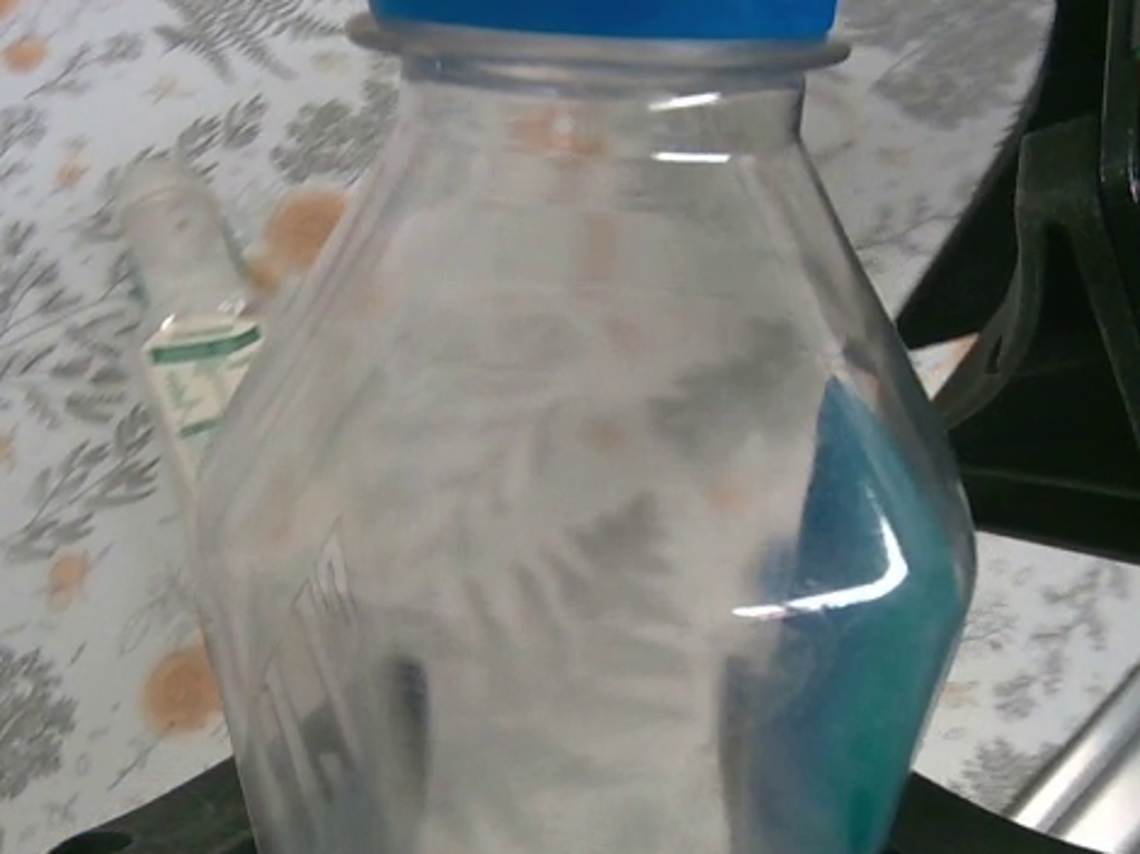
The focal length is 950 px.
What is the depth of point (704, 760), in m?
0.054
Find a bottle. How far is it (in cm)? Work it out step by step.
Position in the image: (192, 280)
Edge pixels: (152, 330), (253, 315)
Span in the image = sqrt((253 - 152)**2 + (330 - 315)**2) = 102 px
True span ~ 3.6 cm
Depth = focal length * true span / span in the image = 950 * 3.6 / 102 = 33.5 cm
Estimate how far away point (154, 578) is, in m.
0.375
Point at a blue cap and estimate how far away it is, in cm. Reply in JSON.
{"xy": [639, 1], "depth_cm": 5.1}
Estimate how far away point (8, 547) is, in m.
0.373
